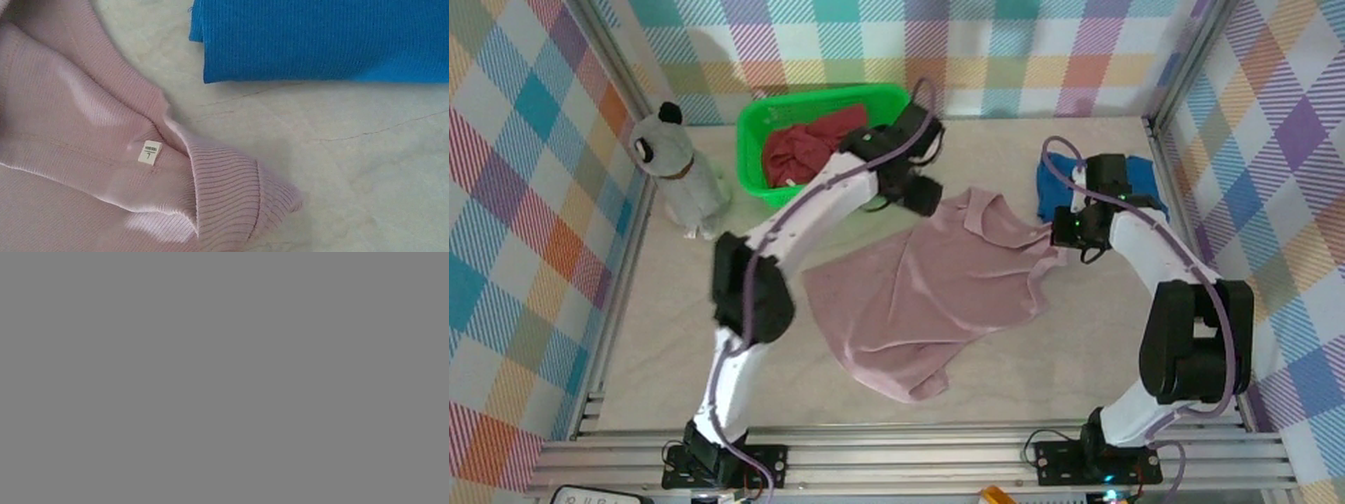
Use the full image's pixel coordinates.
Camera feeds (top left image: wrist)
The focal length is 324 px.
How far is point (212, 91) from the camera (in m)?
0.183
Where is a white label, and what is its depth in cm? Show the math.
Pixel: (150, 152)
Edges: (145, 162), (154, 141)
Apparent size = √((154 - 145)² + (162 - 141)²) = 23 px
Physical size ≈ 1.3 cm
Distance from the camera = focal length · physical size / apparent size = 324 · 1.3 / 23 = 18.3 cm
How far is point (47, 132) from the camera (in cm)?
18.7
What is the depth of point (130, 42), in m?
0.191
